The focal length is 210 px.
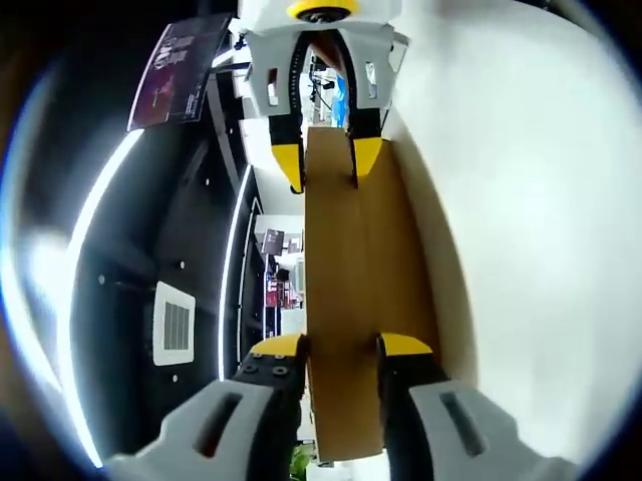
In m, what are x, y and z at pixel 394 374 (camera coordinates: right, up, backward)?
(0.024, -0.053, -0.071)

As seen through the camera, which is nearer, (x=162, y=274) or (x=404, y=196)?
(x=404, y=196)

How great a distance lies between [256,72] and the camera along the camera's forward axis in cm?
9.7

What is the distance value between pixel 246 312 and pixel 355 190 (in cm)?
539.2

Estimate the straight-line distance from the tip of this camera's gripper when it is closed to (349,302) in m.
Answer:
0.02

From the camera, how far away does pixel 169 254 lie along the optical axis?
2188 millimetres

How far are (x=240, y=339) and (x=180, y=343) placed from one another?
246.3cm

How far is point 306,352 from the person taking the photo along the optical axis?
0.358 feet

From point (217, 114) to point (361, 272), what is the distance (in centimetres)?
458.3

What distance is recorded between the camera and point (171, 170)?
212.7 cm

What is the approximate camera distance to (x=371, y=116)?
0.432 feet

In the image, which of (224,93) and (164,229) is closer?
(164,229)

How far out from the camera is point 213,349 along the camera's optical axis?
303.7 cm

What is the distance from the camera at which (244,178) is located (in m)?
4.78

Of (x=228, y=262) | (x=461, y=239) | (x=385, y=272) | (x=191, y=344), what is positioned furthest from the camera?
(x=228, y=262)

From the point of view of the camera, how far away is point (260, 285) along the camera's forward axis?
5328 mm

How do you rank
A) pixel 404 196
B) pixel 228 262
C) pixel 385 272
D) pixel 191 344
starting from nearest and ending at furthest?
pixel 385 272 → pixel 404 196 → pixel 191 344 → pixel 228 262

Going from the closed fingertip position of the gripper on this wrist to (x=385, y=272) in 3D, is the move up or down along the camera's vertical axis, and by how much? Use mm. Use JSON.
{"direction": "up", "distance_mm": 30}

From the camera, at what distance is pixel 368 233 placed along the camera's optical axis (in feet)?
0.52

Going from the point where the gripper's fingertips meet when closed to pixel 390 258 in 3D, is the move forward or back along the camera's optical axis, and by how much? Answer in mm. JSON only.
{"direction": "forward", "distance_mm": 28}

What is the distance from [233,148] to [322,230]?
200.10 inches

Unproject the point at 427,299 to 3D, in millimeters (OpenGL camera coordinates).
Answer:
(69, -42, -144)

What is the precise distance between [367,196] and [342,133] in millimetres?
84

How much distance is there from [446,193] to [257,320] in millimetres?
5870

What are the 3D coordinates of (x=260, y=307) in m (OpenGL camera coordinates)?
(-2.022, -1.716, -5.257)

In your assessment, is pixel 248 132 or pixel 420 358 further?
pixel 248 132

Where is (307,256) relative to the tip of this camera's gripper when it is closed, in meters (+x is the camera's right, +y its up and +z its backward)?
(-0.016, 0.042, -0.018)
